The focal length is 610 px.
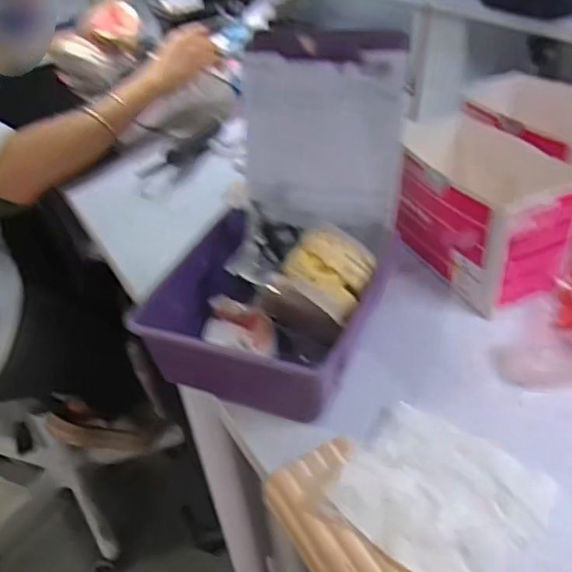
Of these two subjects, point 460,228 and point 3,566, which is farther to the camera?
point 3,566

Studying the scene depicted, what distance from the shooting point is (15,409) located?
1.477m

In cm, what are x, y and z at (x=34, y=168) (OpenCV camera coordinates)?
(-31.7, -14.9, 76.5)

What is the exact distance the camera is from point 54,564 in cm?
133.1

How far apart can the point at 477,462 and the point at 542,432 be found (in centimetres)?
5.4

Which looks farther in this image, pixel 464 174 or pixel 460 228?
pixel 464 174

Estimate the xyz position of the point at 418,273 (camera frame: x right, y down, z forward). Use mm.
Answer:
(124, -12, 567)

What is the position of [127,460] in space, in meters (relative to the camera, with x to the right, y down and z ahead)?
(-0.349, 0.383, 1.331)

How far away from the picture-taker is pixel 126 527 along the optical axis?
1328mm

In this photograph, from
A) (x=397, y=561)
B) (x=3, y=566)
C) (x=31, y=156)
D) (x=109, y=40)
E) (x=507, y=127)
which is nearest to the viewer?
(x=397, y=561)

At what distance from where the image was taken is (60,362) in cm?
122.7

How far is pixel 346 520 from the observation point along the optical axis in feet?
1.174

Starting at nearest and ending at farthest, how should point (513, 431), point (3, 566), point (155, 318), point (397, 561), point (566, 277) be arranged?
point (397, 561), point (513, 431), point (155, 318), point (566, 277), point (3, 566)

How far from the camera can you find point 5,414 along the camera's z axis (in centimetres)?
147.2

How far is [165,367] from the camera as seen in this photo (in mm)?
453

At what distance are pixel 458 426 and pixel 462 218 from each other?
166 mm

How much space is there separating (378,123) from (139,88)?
47.5 cm

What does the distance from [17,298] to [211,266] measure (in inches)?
21.61

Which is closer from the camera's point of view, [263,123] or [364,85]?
[364,85]

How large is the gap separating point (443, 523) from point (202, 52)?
28.71 inches

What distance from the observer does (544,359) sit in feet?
1.490

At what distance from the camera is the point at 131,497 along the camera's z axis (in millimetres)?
1328

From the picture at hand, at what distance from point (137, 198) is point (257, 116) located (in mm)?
260
